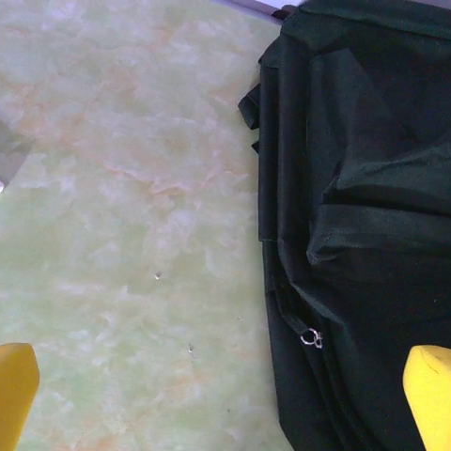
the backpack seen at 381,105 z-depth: 11.2 inches
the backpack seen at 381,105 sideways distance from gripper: 4.8 inches to the right
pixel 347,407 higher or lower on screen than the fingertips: lower
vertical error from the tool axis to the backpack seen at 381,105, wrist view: 0.6 inches up
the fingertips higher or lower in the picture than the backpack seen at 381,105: lower
